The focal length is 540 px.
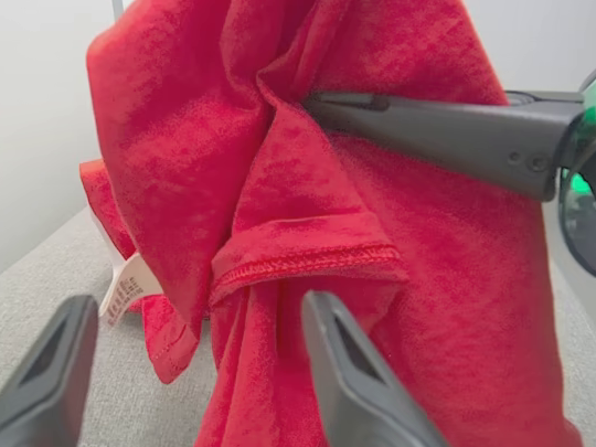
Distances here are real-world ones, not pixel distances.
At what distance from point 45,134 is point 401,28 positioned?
1024 mm

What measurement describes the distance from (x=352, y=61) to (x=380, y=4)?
1.8cm

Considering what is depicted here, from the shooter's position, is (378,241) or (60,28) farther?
(60,28)

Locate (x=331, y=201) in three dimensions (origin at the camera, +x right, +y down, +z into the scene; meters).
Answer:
(0.010, -0.007, 0.176)

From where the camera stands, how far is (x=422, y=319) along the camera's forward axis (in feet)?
0.60

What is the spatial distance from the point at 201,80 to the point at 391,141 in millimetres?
65

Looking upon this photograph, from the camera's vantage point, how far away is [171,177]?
0.588 ft

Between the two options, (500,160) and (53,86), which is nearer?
(500,160)

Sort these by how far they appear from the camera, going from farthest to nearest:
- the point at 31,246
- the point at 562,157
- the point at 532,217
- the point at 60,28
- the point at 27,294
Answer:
the point at 60,28 → the point at 31,246 → the point at 27,294 → the point at 532,217 → the point at 562,157

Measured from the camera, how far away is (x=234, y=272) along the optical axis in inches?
6.63

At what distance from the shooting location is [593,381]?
343 millimetres

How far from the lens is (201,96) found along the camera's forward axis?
180mm

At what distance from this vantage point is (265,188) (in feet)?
0.58

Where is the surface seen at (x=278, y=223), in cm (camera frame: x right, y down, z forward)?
(-0.6, 0.0, 17.7)

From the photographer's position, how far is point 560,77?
134.5 cm

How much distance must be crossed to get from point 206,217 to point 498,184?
0.300 ft

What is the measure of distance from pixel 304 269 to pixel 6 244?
90.5cm

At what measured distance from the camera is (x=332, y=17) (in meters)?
0.17

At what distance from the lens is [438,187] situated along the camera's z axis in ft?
0.61

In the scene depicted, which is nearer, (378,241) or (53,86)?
(378,241)

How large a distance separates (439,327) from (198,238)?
0.09 metres

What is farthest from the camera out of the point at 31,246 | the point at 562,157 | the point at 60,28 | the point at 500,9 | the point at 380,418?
the point at 500,9

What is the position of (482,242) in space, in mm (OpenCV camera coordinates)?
(58, 6, 183)
